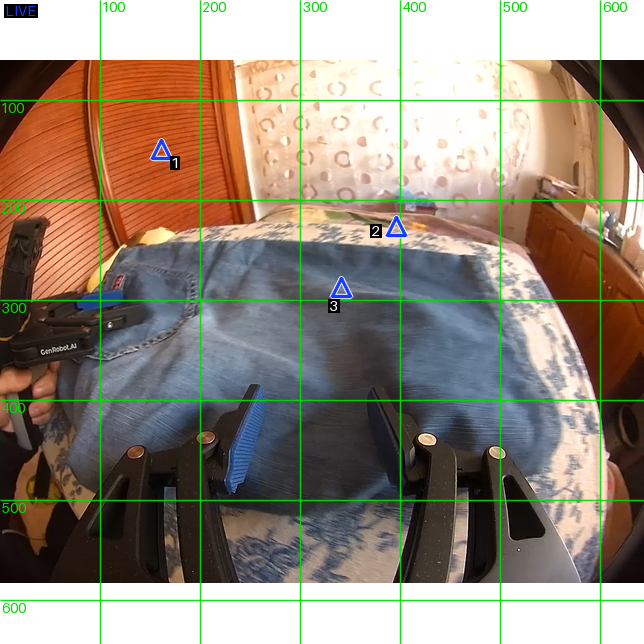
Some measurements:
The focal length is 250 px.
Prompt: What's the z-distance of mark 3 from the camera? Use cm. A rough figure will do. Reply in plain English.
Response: Maybe 21 cm.

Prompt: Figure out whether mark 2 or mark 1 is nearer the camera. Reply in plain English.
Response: Pretty sure it's mark 1.

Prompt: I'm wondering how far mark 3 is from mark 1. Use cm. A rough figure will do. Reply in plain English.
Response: roughly 103 cm

